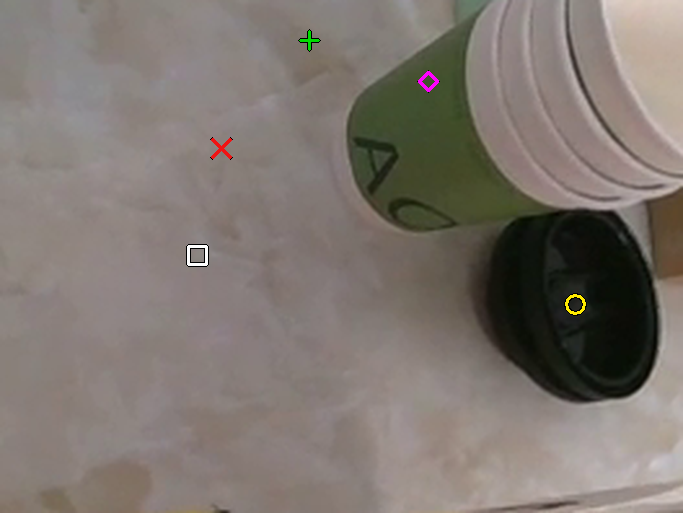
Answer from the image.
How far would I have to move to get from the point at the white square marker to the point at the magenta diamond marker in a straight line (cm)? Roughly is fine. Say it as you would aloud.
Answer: Eleven centimetres.
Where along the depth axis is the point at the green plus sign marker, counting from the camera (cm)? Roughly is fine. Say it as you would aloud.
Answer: Forty-three centimetres.
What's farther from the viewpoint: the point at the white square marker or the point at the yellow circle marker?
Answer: The point at the yellow circle marker.
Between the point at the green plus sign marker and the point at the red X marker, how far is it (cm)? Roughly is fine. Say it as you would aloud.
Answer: Seven centimetres.
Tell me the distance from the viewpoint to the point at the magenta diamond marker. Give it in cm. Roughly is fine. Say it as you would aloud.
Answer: Thirty-six centimetres.
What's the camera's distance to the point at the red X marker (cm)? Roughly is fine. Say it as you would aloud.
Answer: Thirty-nine centimetres.
